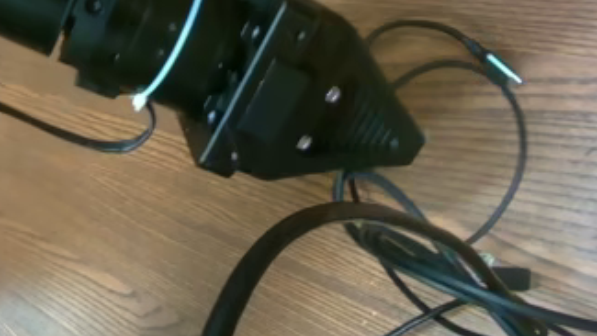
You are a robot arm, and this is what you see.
Is the point at (149, 10) further away from the camera than the point at (76, 179)?
Options: No | Yes
No
In this image, is the point at (344, 268) over 0.19 metres away from the camera?
Options: No | Yes
Yes
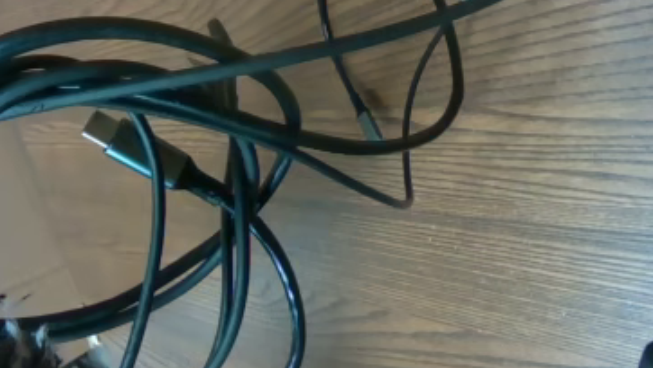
Is the point at (511, 139) further away from the camera than the point at (296, 249)?
Options: No | Yes
No
In this image, is the point at (132, 266) over 1.5 metres away from the camera?
Options: No | Yes
No
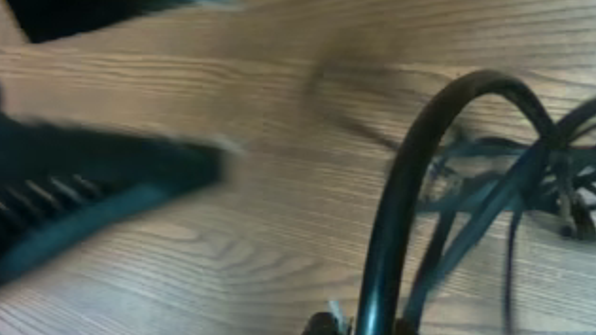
Is the point at (555, 82) further away from the camera than the point at (379, 167)?
Options: No | Yes
No
In this image, is the point at (309, 296) over 0.2 metres away from the camera?
Options: No | Yes
Yes
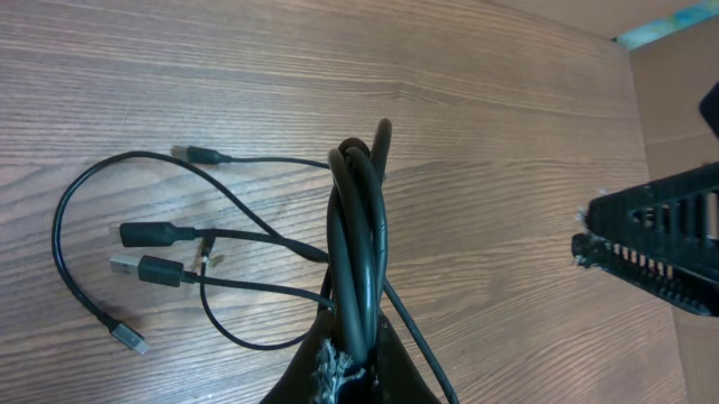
Is the point at (372, 93) further away from the camera than the point at (87, 347)?
Options: No | Yes
Yes
In this image, is the point at (315, 242) over 0.2 metres away from the camera?
Options: Yes | No
Yes
